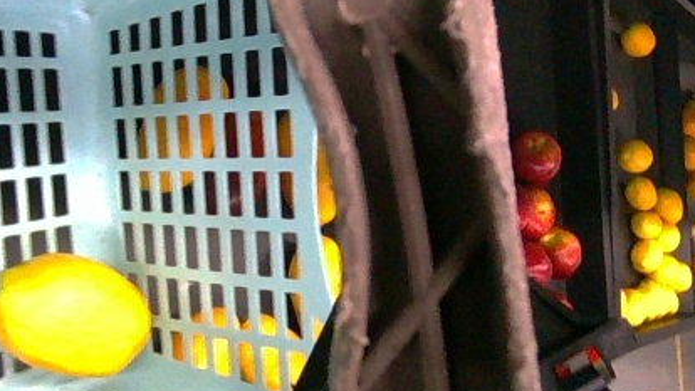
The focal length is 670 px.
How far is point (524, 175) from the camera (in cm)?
107.2
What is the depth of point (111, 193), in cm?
36.1
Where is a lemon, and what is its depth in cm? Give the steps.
Location: (61, 312)
Endpoints: (55, 369), (79, 258)
Size in the image = sqrt((79 - 55)**2 + (369 - 258)**2) = 114 px
Actual size ~ 5.2 cm
Depth = focal length * actual size / size in the image = 670 * 5.2 / 114 = 30.6 cm
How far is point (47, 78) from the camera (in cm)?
34.6
